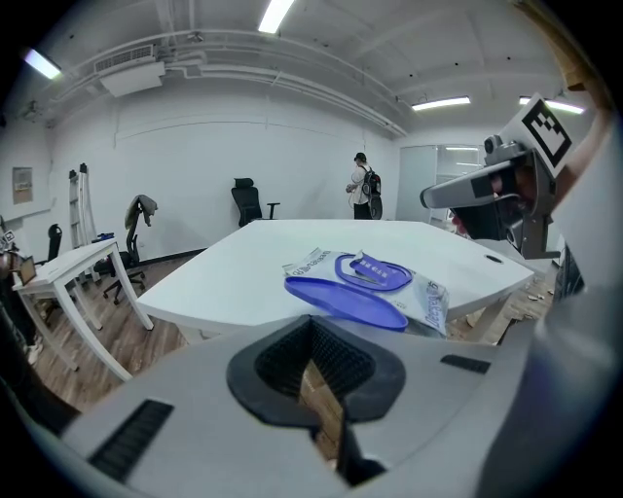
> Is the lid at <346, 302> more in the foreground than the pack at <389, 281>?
yes
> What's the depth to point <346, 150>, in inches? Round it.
117 inches
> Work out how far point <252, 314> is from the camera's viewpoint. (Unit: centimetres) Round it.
15 centimetres
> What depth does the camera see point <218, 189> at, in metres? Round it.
2.03 metres
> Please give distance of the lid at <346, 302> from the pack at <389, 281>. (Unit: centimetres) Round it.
7 centimetres
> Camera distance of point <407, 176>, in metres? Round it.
3.71 metres
